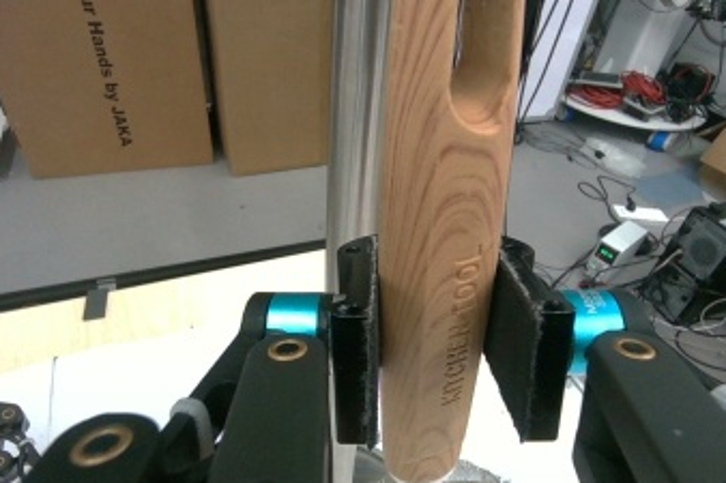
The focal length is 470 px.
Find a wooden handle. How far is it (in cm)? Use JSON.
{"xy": [449, 104], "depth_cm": 7.5}
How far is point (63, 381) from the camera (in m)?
0.424
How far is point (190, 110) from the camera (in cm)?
167.7
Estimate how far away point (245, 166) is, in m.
1.806
